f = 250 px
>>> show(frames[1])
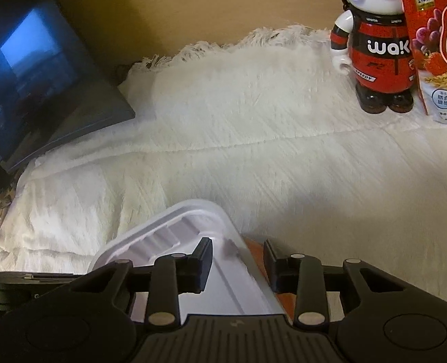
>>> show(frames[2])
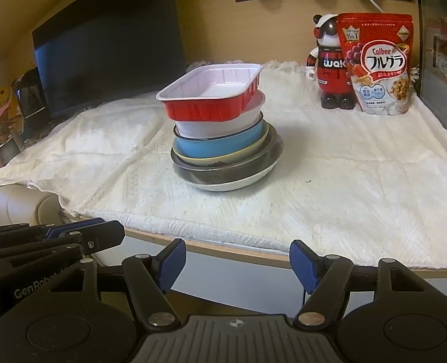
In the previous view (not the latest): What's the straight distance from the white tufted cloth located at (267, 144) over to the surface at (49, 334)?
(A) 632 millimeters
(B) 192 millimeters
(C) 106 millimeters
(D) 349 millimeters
D
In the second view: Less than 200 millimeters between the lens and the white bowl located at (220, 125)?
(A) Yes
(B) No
B
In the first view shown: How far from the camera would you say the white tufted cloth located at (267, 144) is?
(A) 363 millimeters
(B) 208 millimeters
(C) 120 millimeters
A
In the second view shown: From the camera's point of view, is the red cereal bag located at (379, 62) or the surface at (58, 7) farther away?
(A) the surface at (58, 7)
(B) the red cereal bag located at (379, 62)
A
